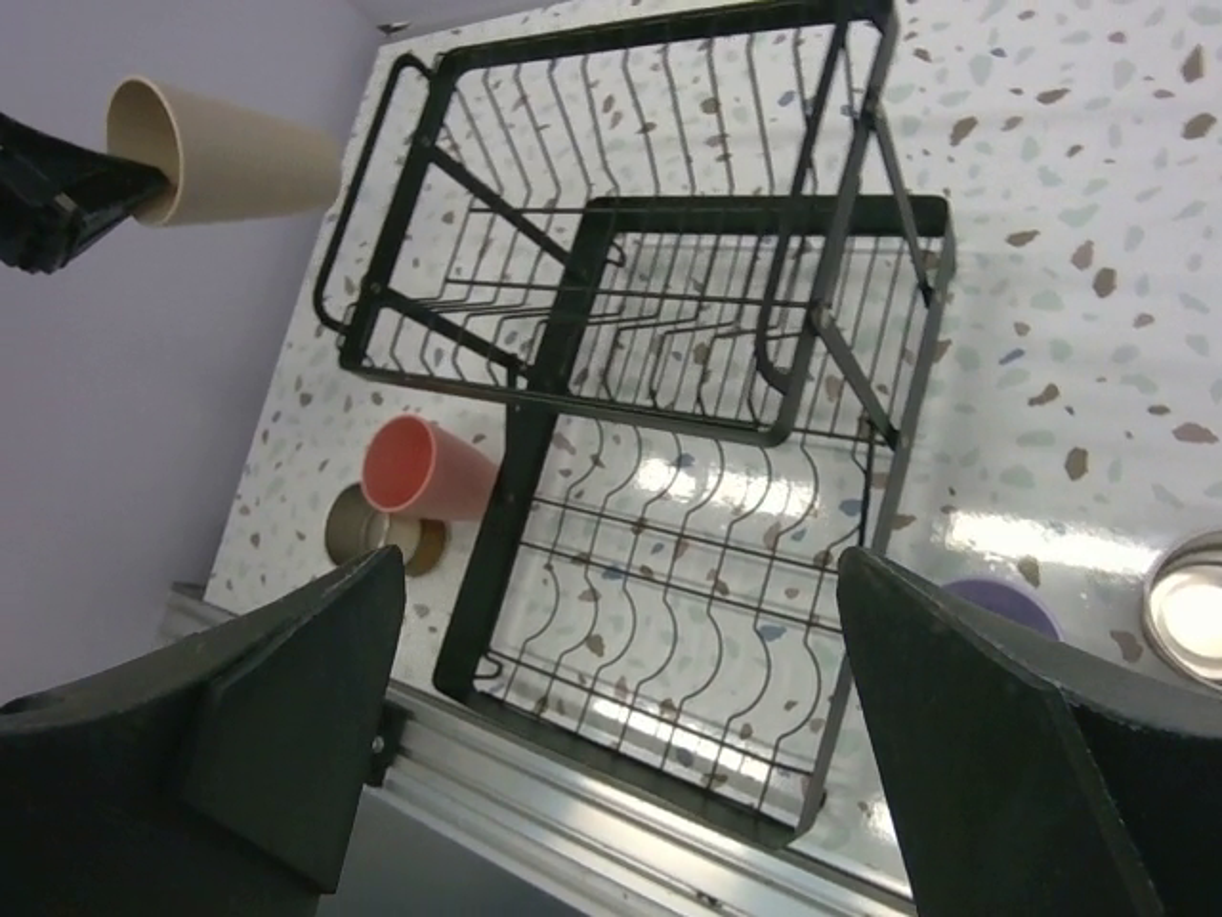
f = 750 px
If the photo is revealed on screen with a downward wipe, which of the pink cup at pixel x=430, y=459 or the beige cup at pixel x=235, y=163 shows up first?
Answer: the beige cup
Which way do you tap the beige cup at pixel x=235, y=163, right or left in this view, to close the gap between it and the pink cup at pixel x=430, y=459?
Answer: right
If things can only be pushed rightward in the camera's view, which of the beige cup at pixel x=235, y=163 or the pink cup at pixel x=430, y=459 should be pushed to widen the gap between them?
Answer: the pink cup
